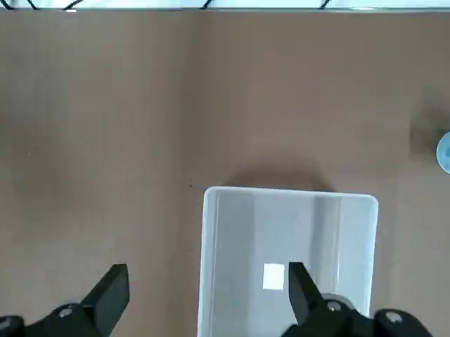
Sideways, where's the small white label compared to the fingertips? Centering the tool tip on the small white label calls for a sideways translation of 3.6 in to the right.
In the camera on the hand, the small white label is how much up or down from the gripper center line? For the arm to point straight at the small white label, its up/down shift in the gripper's own frame is 6.2 in down.
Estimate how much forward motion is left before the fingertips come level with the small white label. Counting only the direction the gripper points, the small white label is ahead of the jaw tips by 11.9 in.
